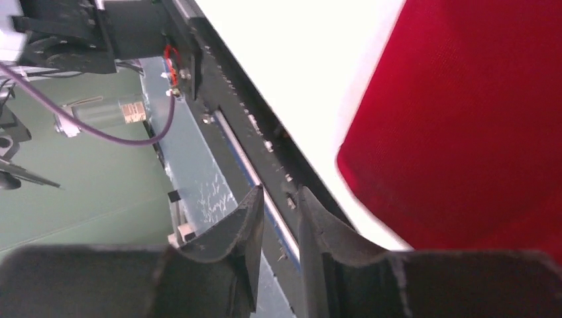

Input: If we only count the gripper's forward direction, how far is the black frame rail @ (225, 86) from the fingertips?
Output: 0.128 m.
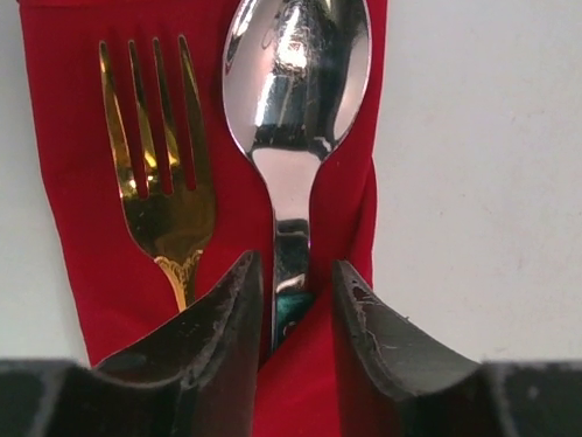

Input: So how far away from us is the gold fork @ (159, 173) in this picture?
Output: 0.145 m.
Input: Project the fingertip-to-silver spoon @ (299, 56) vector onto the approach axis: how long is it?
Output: 0.034 m.
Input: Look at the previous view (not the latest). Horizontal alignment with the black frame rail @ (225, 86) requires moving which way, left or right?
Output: Left.
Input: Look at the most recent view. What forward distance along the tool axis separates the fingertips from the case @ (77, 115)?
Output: 0.027 m.
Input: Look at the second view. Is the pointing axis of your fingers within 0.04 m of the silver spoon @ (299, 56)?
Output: No.
